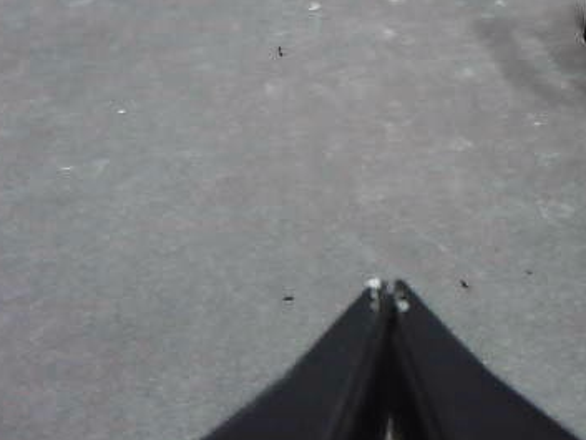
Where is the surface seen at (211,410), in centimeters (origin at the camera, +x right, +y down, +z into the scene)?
(-2.7, 6.6, 27.4)

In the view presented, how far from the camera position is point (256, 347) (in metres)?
0.294

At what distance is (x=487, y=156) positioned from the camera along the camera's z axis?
381 mm

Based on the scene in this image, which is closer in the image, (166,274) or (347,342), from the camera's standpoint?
(347,342)

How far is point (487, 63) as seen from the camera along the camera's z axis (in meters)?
0.468

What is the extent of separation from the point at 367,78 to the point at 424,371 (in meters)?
0.384

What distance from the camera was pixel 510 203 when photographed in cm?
34.7

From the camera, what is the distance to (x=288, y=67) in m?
0.488

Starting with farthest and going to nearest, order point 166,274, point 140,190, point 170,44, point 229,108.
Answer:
point 170,44
point 229,108
point 140,190
point 166,274

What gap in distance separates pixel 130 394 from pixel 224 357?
0.034m

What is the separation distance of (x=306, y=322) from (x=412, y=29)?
0.293 metres

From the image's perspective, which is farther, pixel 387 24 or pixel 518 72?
pixel 387 24

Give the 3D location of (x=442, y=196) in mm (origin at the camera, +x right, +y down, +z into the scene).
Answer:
(71, -11, 357)

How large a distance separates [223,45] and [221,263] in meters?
0.235

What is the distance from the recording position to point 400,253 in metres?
0.328

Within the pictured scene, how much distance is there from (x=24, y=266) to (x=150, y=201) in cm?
6.3

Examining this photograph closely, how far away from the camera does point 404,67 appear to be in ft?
1.554

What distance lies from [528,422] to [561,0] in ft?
1.726

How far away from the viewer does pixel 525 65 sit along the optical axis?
0.460 metres

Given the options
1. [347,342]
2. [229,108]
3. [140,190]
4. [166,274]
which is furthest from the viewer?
[229,108]

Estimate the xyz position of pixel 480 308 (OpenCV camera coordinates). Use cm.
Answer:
(7.4, 3.5, 29.6)

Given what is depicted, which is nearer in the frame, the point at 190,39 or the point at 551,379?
the point at 551,379

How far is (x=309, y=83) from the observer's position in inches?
18.40
